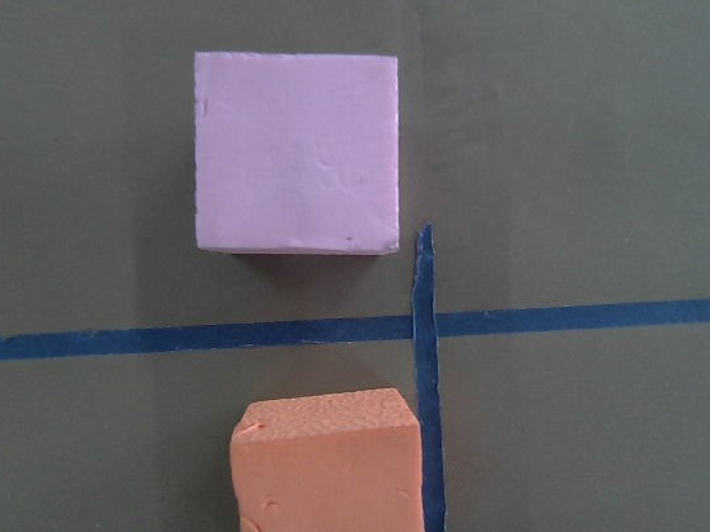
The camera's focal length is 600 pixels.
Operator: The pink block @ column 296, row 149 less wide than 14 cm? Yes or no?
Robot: Yes.
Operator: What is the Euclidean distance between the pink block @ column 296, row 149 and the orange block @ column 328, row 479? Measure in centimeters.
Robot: About 10.8 cm.
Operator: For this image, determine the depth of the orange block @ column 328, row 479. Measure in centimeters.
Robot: About 19.4 cm.
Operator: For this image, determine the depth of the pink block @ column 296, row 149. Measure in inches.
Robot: About 7.9 in.
